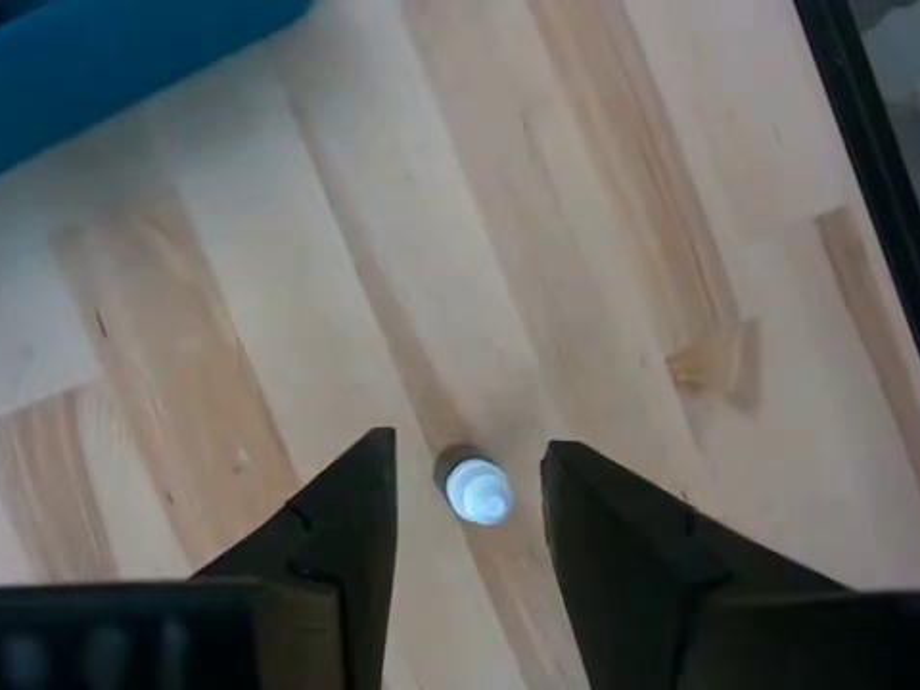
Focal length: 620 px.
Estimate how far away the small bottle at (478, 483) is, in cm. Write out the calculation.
True size ~ 1.9 cm
Endpoints: (447, 501), (503, 470)
Size in the image = sqrt((503 - 447)**2 + (501 - 470)**2) = 64 px
Depth = focal length * true size / size in the image = 620 * 1.9 / 64 = 18.4 cm
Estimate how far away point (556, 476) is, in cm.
9.6
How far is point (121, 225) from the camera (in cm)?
19.7
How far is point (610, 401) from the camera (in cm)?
21.8
